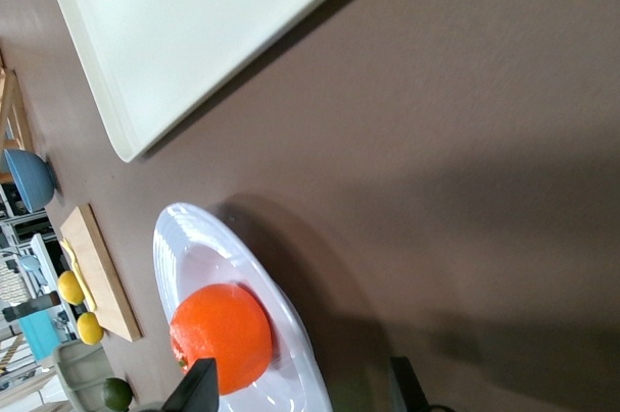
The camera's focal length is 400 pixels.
### At which pixel can you see the orange, and how far away, in centimeters?
x=221, y=336, 25 centimetres

